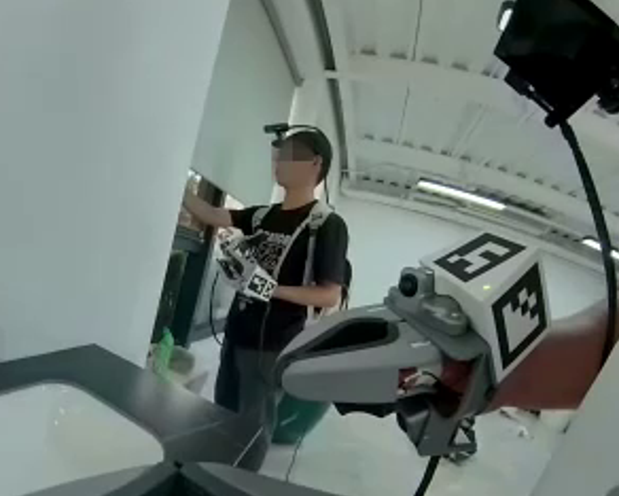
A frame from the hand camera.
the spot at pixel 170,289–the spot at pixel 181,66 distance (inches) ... 43.9
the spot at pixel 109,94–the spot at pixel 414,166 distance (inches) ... 152.6
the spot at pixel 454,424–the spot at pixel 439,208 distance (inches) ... 186.7
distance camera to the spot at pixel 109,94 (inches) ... 23.1
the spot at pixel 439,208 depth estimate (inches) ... 181.6
